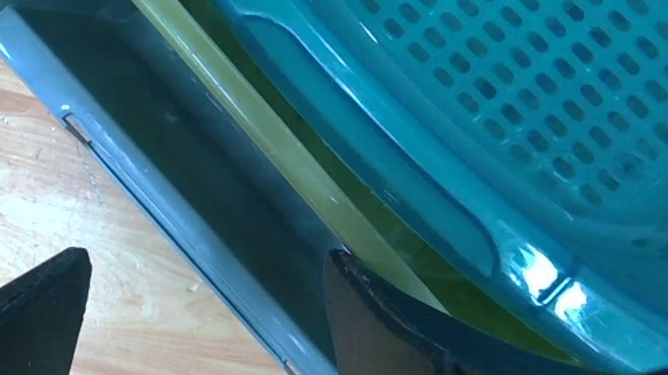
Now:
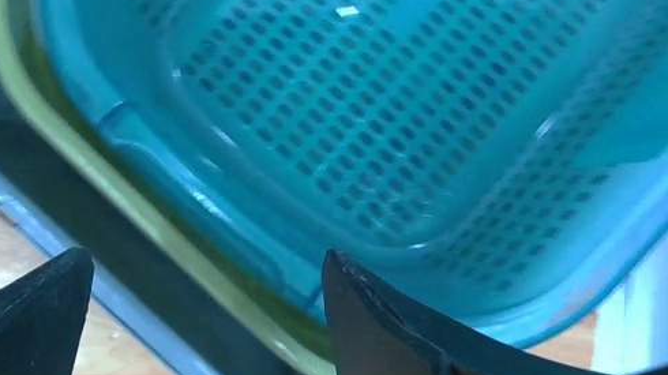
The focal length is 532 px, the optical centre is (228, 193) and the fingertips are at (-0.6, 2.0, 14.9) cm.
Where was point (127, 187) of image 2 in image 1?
[242, 86]
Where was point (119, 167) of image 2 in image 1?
[233, 56]
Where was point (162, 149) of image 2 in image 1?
[306, 27]
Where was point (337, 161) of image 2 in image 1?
[514, 100]
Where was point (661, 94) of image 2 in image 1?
out of view
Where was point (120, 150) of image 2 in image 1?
[242, 26]
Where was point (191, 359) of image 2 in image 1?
[288, 332]
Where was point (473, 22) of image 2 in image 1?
out of view
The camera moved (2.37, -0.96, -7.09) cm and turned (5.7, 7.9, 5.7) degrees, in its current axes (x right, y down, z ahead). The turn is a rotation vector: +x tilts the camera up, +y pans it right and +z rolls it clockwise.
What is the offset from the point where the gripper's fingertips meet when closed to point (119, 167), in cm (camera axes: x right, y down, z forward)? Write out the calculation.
In image 1: (233, 56)
Lens distortion: small
Without the rotation = (233, 56) rotated by (-5.7, -7.9, -5.7) degrees = (149, 114)
Shift in y = 114 - 167 = -53 px
Pixels from centre = 114 - 193 = -79 px
Depth = (focal length × move down - pixels from centre × move ahead) / shift = (532 × (-0.96) - (-79) × (-7.09)) / (-53) = (-510.72 - 560.11) / (-53) = -1070.83 / (-53) = 20.2 cm
Right of the camera = (x - centre x) × depth / focal length = (119 - 228) × 20.2 / 532 = -4.1 cm
Down from the camera = (y - centre y) × depth / focal length = (167 - 193) × 20.2 / 532 = -1.0 cm
From the fingertips = (right, down, depth) - fingertips = (-4.1, -1.0, 20.2) - (-0.6, 2.0, 14.9) = (-3.5, -3.0, 5.3) cm
Is that point where the fingertips would close? no
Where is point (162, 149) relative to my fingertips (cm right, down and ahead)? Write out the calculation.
In image 1: (306, 27)
Lens distortion: small
Without the rotation = (306, 27) rotated by (-5.7, -7.9, -5.7) degrees = (217, 82)
Shift in y = 82 - 149 = -67 px
Pixels from centre = 82 - 193 = -111 px
Depth = (focal length × move down - pixels from centre × move ahead) / shift = (532 × (-0.96) - (-111) × (-7.09)) / (-67) = (-510.72 - 786.99) / (-67) = -1297.71 / (-67) = 19.4 cm
Right of the camera = (x - centre x) × depth / focal length = (162 - 228) × 19.4 / 532 = -2.4 cm
Down from the camera = (y - centre y) × depth / focal length = (149 - 193) × 19.4 / 532 = -1.6 cm
From the fingertips = (right, down, depth) - fingertips = (-2.4, -1.6, 19.4) - (-0.6, 2.0, 14.9) = (-1.8, -3.6, 4.5) cm
Is that point where the fingertips would close? no
